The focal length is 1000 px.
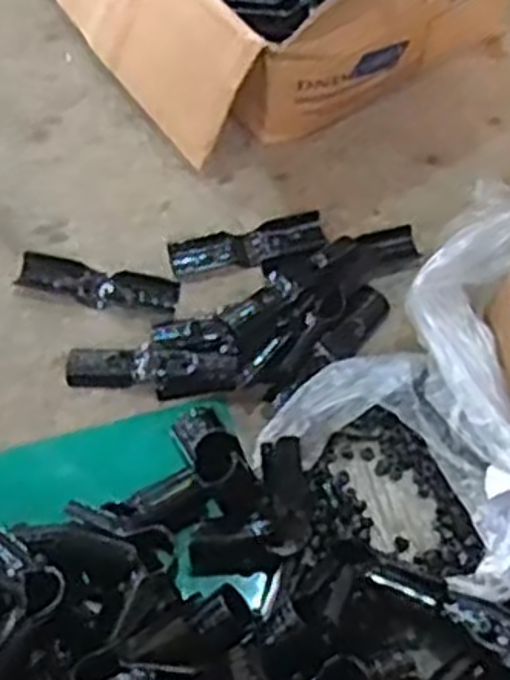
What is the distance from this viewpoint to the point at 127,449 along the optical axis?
75.4 centimetres

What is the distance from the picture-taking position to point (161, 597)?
0.641 metres

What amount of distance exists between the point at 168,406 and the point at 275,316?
106 mm

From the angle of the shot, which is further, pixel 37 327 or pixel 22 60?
pixel 22 60

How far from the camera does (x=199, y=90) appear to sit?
817mm

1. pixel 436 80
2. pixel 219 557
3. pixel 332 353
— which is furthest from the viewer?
pixel 436 80

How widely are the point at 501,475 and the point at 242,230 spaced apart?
0.290 meters

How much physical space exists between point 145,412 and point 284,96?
0.280 meters

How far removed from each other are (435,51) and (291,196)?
182 millimetres

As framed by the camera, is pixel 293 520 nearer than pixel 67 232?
Yes

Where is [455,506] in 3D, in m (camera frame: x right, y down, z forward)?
(0.142, 0.117, 0.715)

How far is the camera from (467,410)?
689 mm

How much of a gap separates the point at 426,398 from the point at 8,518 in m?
0.310

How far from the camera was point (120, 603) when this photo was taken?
25.12 inches

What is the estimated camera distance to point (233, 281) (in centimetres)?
80.6

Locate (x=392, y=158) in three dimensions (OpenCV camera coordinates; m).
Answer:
(0.120, -0.159, 0.868)

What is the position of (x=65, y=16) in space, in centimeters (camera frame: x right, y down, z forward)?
(-17.5, -30.0, 91.6)

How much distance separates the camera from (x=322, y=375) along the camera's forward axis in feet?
2.408

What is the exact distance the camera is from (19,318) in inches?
30.92

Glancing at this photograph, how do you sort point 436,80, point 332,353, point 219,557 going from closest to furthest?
1. point 219,557
2. point 332,353
3. point 436,80

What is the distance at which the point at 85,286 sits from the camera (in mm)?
801

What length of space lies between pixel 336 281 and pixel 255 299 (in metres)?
0.066

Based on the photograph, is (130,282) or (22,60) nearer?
(130,282)
